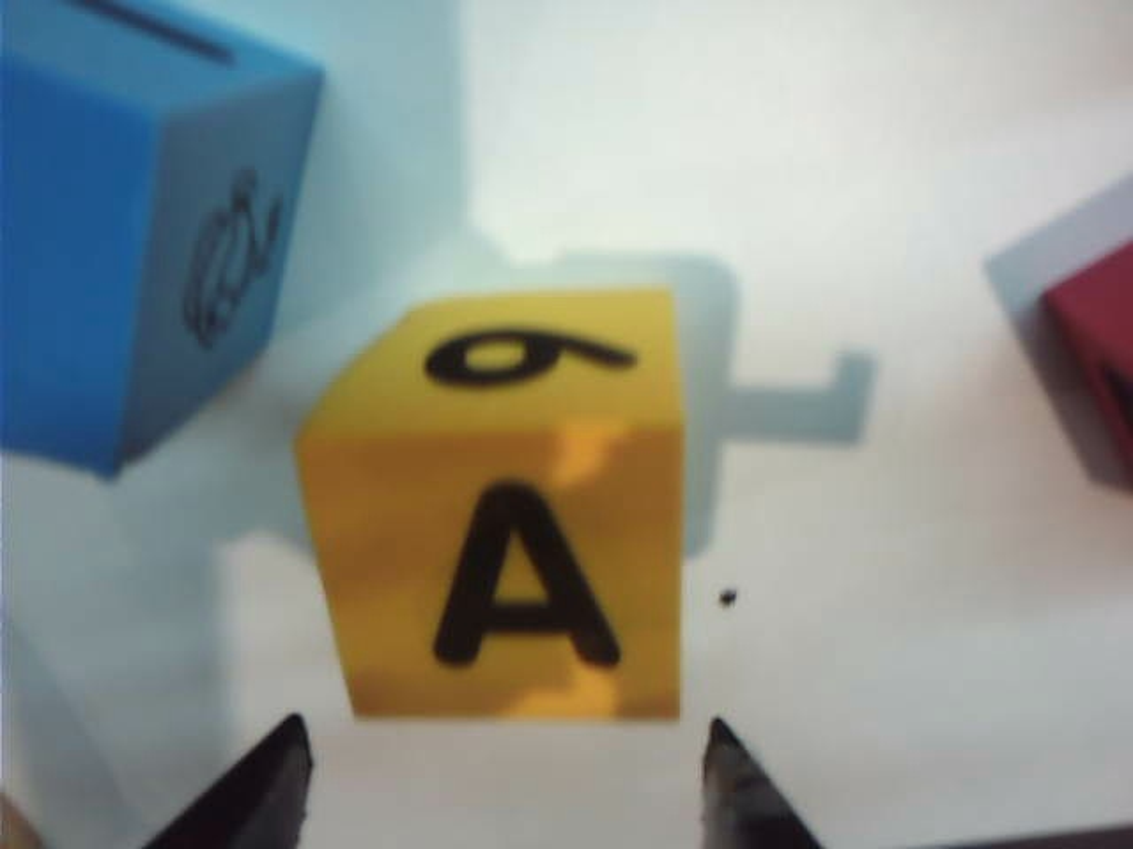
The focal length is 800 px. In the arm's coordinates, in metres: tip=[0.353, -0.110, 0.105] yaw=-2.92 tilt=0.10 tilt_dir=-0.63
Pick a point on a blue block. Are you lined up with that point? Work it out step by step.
Blue block: pixel (124, 232)
Spot straight below the gripper: (527, 633)
Offset right in the image ~ -0.044 m
Offset up in the image ~ 0.055 m
Image right, in the arm's axes = (cos(yaw), sin(yaw)) = (cos(-2.92), sin(-2.92)) = (-0.976, -0.220)
Image up, in the arm's axes = (-sin(yaw), cos(yaw)) = (0.220, -0.976)
Move = offset right * image right + offset up * image up = -0.044 * (-0.976, -0.220) + 0.055 * (0.220, -0.976) = (0.055, -0.044) m
New position = tip + move = (0.353, -0.110) + (0.055, -0.044) = (0.408, -0.154) m
Distance to move = sqrt(0.055**2 + (-0.044)**2) = 0.070 m
Lined up (within 0.02 m)? 0.070 >= 0.02, so no
